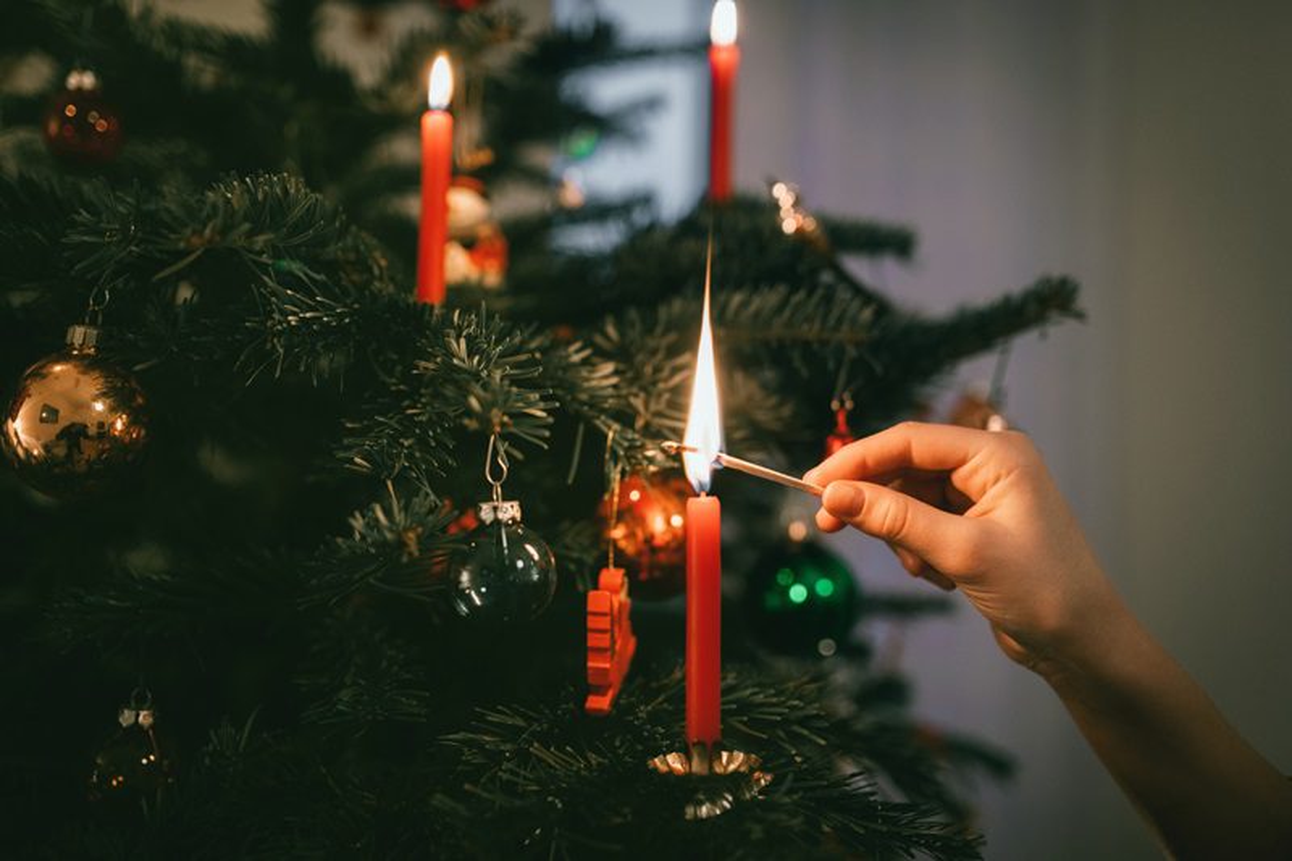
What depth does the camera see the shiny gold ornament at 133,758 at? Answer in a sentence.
Along the camera's viewing axis, the shiny gold ornament at 133,758 is 35.5 centimeters out.
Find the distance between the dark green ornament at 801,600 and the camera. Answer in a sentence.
The range from the camera to the dark green ornament at 801,600 is 47.2 centimeters.
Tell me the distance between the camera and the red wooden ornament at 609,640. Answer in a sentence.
Relative to the camera, the red wooden ornament at 609,640 sits at a depth of 32.4 centimeters.
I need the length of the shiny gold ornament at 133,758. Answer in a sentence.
Lengthwise, the shiny gold ornament at 133,758 comes in at around 4.1 centimeters.
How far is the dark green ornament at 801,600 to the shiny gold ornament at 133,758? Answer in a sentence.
The segment joining the dark green ornament at 801,600 and the shiny gold ornament at 133,758 has a length of 29.7 centimeters.
